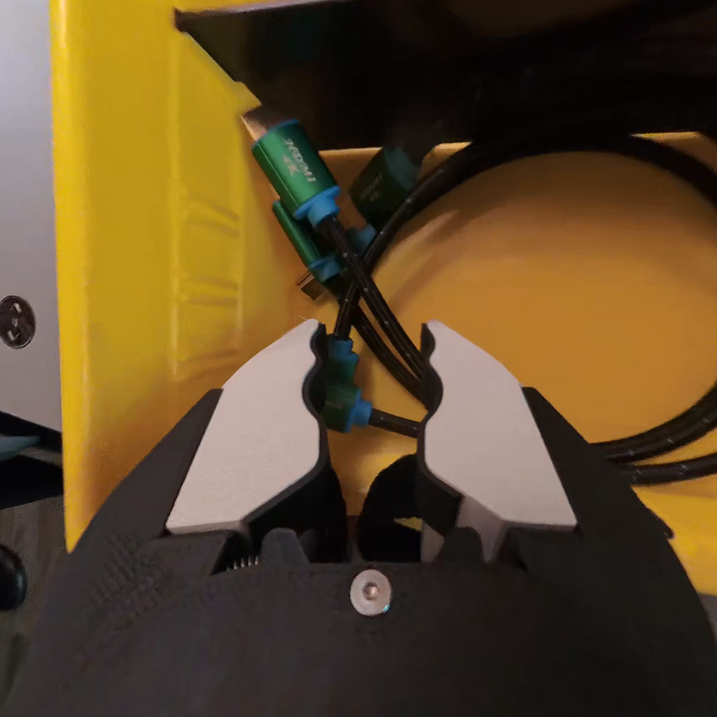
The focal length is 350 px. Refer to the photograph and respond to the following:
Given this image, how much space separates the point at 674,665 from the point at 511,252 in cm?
13.3

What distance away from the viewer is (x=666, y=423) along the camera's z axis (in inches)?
5.14

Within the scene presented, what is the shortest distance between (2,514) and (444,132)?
1871 millimetres

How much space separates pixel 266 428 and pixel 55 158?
73mm

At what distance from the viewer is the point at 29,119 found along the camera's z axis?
0.729ft

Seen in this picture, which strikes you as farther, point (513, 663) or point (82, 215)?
point (82, 215)

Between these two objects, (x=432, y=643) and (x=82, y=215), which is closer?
(x=432, y=643)

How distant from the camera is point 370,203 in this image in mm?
142

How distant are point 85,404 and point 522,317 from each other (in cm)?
14.9

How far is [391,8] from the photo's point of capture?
0.271 feet

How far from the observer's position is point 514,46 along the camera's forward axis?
0.091m

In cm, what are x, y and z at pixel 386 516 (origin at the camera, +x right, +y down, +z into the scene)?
(1.0, 5.0, 11.3)

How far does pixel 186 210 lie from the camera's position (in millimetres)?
103

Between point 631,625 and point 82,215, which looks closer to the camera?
point 631,625

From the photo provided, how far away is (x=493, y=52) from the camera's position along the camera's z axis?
93mm

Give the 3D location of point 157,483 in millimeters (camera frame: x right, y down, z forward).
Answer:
(-39, 24, 72)

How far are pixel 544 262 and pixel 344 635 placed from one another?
0.145 m

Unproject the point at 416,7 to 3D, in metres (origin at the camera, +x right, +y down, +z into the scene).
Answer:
(0.014, -0.084, 0.082)

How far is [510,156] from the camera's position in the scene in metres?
0.133

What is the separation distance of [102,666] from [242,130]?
136 mm

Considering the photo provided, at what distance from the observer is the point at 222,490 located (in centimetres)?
6.9
